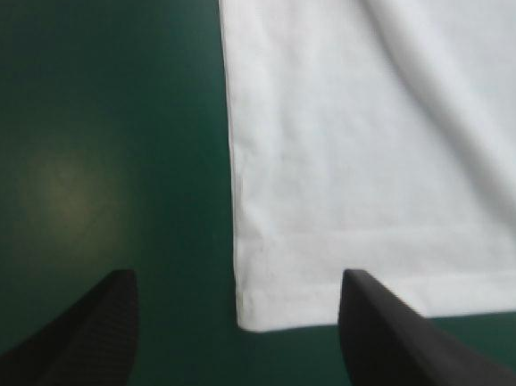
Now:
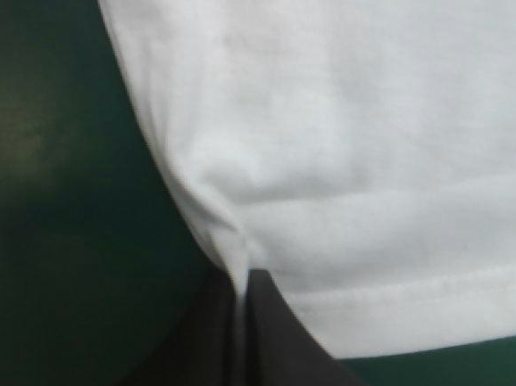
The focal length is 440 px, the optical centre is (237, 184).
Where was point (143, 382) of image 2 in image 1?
on the gripper
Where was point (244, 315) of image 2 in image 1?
on the gripper
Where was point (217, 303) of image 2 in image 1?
on the gripper
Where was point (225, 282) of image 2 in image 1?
on the gripper
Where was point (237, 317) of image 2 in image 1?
on the gripper
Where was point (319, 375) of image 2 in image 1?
on the gripper
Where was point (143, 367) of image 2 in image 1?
on the gripper
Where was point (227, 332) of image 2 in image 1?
on the gripper
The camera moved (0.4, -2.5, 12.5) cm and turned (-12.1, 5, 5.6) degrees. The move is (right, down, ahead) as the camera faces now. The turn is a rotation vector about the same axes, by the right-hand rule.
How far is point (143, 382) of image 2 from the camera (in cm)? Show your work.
Same point in image 1: it moves with the camera, so can't triangulate
Estimated depth: about 6.7 cm
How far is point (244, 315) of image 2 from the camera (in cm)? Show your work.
Same point in image 1: it moves with the camera, so can't triangulate
Estimated depth: about 10.6 cm
